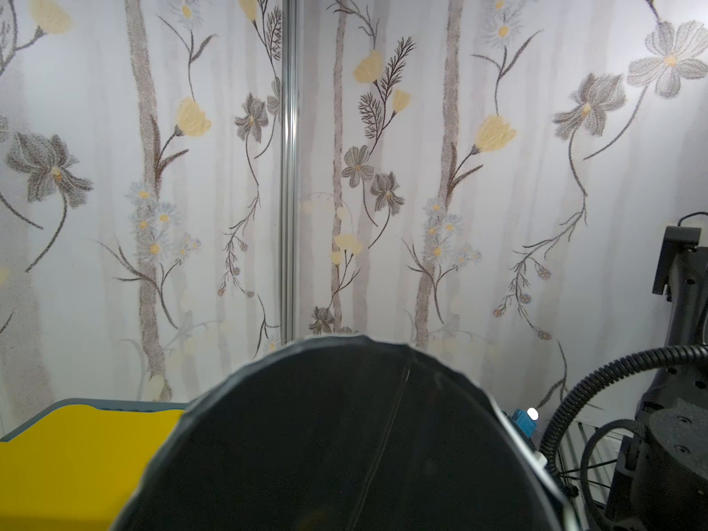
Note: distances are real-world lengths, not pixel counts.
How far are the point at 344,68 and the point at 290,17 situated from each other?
21.2 centimetres

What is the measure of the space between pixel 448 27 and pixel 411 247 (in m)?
0.48

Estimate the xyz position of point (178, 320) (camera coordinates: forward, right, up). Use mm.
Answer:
(640, -385, -113)

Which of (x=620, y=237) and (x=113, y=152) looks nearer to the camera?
(x=113, y=152)

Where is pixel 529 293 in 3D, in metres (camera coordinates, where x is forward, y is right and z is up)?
(0.689, 0.401, -0.060)

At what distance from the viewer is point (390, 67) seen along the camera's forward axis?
734 millimetres

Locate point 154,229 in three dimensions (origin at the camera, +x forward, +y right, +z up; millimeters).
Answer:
(581, -398, 66)

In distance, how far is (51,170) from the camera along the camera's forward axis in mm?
436

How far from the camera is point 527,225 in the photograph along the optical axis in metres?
0.67

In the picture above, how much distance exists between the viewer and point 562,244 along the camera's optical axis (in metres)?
0.65

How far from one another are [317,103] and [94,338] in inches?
28.28

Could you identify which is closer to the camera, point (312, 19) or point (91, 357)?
point (91, 357)

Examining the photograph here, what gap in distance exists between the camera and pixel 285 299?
93.3 cm

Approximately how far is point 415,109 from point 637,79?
419 mm

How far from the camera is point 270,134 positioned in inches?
32.66

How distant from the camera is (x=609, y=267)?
2.050 ft

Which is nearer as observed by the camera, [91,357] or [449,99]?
[91,357]

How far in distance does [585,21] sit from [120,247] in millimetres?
971

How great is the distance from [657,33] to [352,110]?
607 millimetres

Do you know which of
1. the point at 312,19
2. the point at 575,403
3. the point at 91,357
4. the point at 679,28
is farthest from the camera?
the point at 312,19

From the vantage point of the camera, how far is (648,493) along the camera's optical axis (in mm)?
185

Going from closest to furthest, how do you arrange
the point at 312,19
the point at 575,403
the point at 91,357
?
the point at 575,403 → the point at 91,357 → the point at 312,19

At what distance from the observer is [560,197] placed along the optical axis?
640mm
